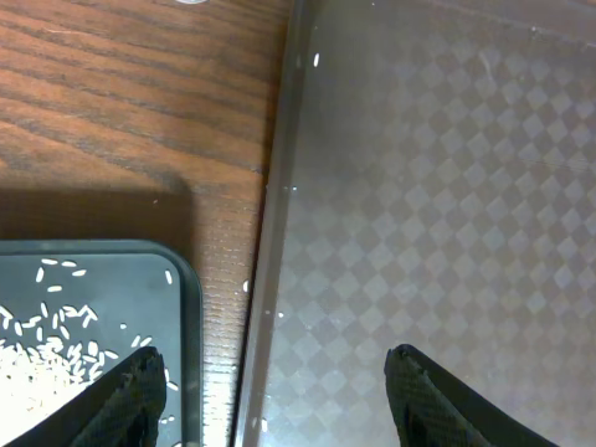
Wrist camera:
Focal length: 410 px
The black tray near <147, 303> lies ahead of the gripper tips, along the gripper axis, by 0.09 m.
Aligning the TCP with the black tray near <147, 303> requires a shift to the left.
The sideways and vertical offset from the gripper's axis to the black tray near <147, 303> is 0.06 m left and 0.05 m down.
